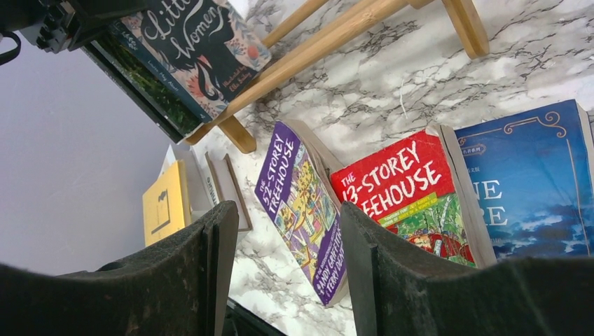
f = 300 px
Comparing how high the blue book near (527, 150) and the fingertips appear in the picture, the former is higher.
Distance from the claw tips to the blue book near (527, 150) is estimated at 0.168 m.
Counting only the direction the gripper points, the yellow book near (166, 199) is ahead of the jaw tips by 0.219 m.
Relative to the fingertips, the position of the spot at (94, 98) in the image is higher.
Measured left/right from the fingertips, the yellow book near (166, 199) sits 0.226 m left.
